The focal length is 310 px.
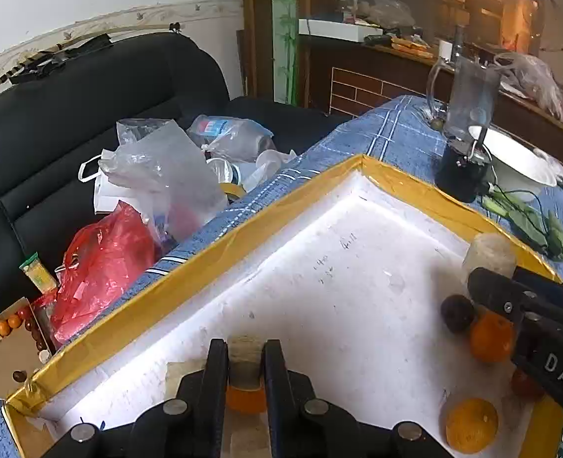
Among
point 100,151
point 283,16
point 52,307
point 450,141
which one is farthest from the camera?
point 283,16

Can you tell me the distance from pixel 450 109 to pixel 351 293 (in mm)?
379

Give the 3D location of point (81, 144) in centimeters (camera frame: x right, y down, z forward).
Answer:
(-48.0, -22.5, 61.7)

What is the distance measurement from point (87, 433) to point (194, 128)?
775mm

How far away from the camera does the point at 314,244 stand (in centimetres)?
21.4

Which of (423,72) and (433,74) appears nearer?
(433,74)

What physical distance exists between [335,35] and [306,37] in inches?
5.35

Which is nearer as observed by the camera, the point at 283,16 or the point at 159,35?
the point at 159,35

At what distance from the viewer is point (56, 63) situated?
22.32 inches

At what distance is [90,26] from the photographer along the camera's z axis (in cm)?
66.4

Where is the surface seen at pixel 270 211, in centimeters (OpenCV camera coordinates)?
(-0.6, -1.0, 17.9)

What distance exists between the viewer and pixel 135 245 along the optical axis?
0.442 meters

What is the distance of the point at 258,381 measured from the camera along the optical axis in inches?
4.17

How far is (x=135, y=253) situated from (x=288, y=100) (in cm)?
102.4

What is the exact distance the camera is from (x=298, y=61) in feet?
3.221

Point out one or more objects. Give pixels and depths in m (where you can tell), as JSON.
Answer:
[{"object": "orange", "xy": [246, 400], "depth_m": 0.105}, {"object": "small beige fruit chunk", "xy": [244, 355], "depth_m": 0.106}, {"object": "reddish fruit", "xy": [526, 385]}, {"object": "dark plum", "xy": [458, 313], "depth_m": 0.163}]

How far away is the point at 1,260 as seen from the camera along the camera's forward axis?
45.2 cm

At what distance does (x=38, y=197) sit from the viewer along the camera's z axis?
21.11 inches
